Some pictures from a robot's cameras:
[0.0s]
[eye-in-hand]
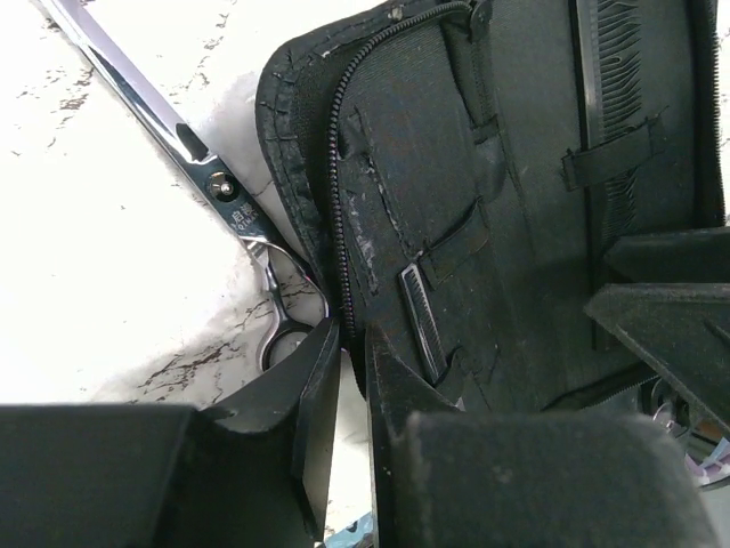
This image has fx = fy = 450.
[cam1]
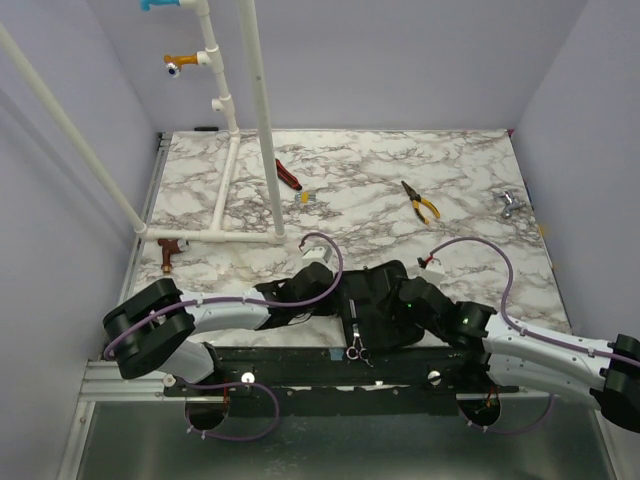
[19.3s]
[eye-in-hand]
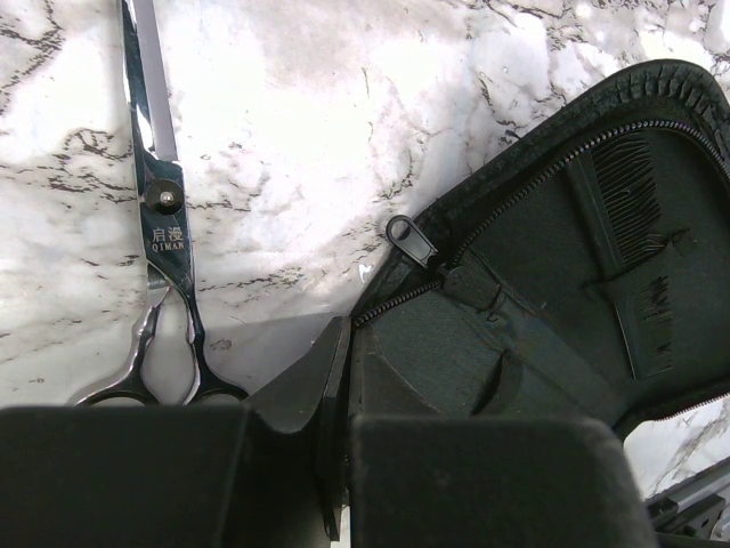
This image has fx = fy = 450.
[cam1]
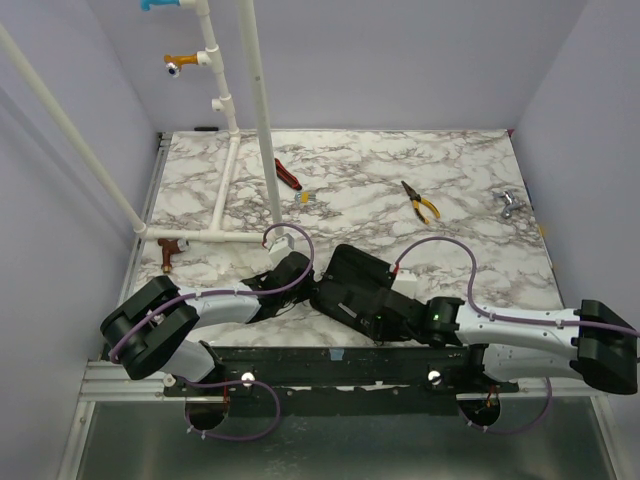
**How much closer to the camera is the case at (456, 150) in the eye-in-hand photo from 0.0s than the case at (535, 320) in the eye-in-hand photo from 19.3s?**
26 mm

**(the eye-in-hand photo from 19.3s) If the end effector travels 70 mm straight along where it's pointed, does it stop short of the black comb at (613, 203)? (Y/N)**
N

